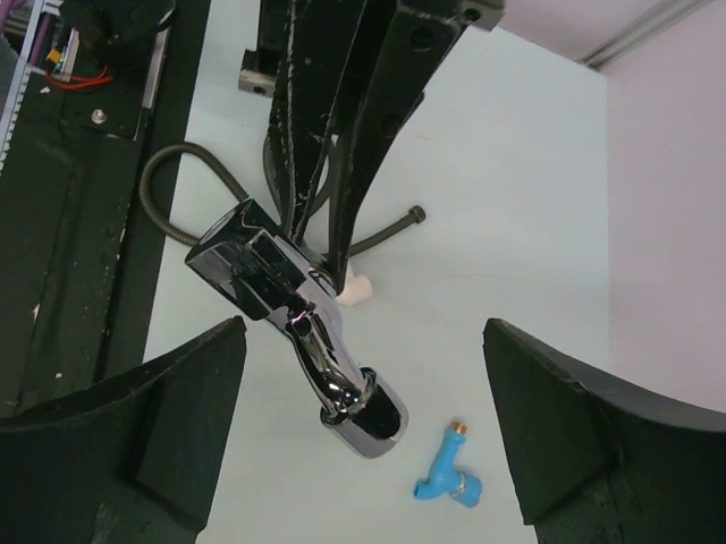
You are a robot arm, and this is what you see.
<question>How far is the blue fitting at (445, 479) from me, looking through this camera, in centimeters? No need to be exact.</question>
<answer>Somewhere near 56cm.</answer>
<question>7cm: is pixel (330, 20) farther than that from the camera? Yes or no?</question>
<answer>yes</answer>
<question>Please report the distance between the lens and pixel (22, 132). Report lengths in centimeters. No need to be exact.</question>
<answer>Approximately 44cm.</answer>
